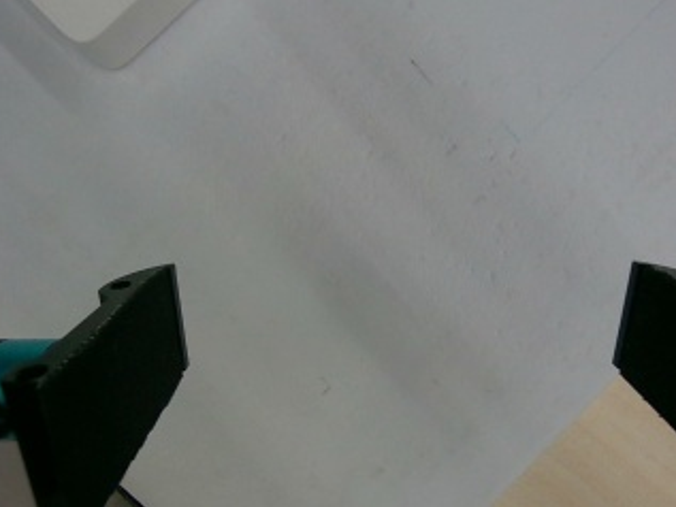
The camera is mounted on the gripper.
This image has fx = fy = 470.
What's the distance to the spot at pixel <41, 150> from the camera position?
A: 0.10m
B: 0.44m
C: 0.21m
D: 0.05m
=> C
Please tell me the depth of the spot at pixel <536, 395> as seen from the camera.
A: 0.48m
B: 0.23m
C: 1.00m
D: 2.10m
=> B
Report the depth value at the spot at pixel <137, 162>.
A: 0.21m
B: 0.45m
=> A
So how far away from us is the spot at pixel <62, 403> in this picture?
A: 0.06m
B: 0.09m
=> A
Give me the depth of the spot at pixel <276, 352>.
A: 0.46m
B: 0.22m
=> B
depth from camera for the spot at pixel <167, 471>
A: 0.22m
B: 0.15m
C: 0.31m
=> A
